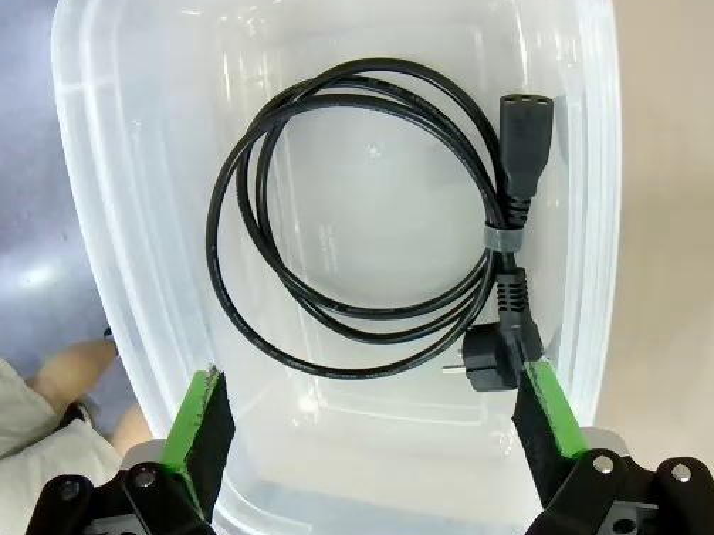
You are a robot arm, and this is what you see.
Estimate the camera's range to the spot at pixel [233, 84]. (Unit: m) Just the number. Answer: 0.265
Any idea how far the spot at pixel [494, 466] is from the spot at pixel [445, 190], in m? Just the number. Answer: 0.199
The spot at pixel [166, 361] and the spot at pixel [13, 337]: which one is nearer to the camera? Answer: spot at pixel [166, 361]
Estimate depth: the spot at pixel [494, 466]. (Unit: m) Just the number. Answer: 0.334
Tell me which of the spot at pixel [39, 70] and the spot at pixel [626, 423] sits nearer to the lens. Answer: spot at pixel [626, 423]
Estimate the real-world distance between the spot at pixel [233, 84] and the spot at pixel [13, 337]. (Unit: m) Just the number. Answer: 2.425
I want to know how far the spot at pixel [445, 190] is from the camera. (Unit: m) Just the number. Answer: 0.262
